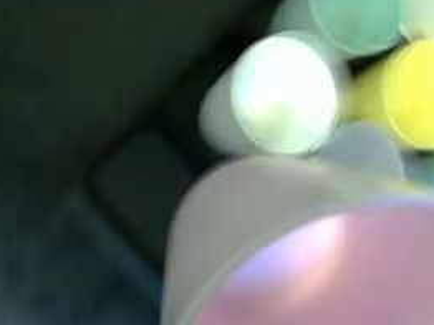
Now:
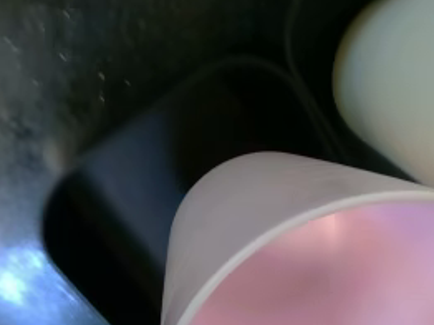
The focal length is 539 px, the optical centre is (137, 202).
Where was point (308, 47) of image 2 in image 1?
[181, 114]
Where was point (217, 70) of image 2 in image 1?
[139, 128]
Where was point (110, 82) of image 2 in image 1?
[87, 138]
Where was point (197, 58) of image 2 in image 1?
[128, 124]
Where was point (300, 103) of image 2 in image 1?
[183, 141]
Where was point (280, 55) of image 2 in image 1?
[168, 119]
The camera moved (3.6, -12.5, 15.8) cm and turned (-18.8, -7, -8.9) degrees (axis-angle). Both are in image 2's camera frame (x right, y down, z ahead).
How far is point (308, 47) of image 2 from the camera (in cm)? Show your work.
In image 1: (181, 114)
Lens distortion: small
With the camera's turn undone = (181, 114) rotated by (18.8, 7, 8.9) degrees = (288, -74)
Shift in y = -74 - 47 = -121 px
Pixels from centre = -74 - 202 = -276 px
Depth = (focal length * move down - pixels from centre * move ahead) / shift = (539 * (-12.5) - (-276) * 15.8) / (-121) = (-6737.5 - (-4360.8)) / (-121) = -2376.7 / (-121) = 19.6 cm
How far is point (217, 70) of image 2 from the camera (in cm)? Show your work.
In image 1: (139, 128)
Lens distortion: small
With the camera's turn undone = (139, 128) rotated by (18.8, 7, 8.9) degrees = (237, -62)
Shift in y = -62 - 70 = -132 px
Pixels from centre = -62 - 202 = -264 px
Depth = (focal length * move down - pixels from centre * move ahead) / shift = (539 * (-12.5) - (-264) * 15.8) / (-132) = (-6737.5 - (-4171.2)) / (-132) = -2566.3 / (-132) = 19.4 cm
